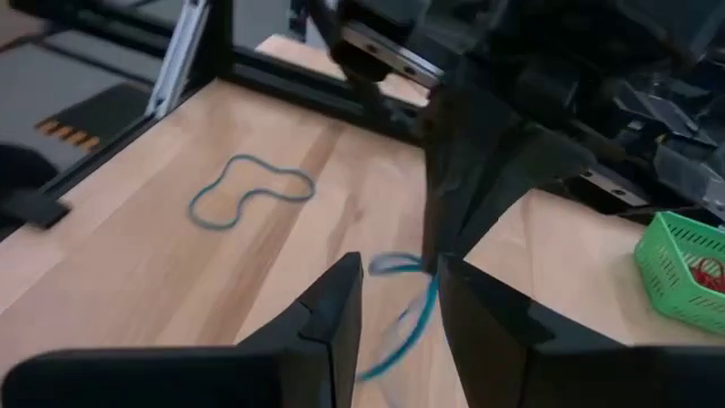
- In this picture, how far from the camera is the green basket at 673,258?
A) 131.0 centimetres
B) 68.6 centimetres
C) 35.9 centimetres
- C
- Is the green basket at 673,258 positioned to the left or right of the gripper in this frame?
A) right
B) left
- A
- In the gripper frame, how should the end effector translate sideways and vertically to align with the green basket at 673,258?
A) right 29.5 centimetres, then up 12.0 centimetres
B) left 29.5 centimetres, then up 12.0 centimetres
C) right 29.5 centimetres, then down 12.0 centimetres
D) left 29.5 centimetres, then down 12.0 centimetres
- C
